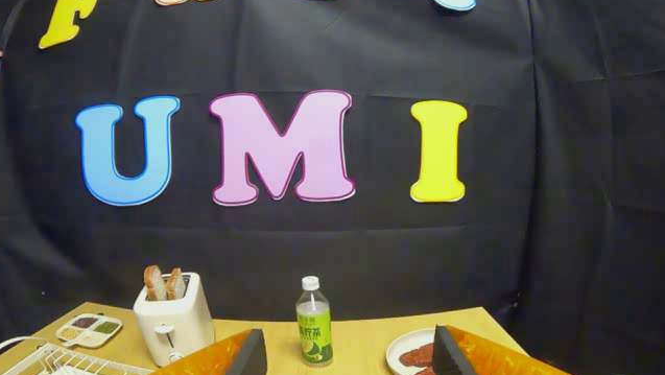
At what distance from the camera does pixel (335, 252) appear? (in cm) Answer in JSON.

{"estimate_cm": 84.0}

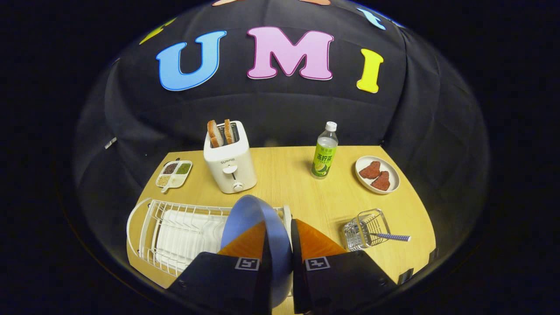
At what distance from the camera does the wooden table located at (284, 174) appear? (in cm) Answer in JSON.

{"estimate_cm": 49.0}

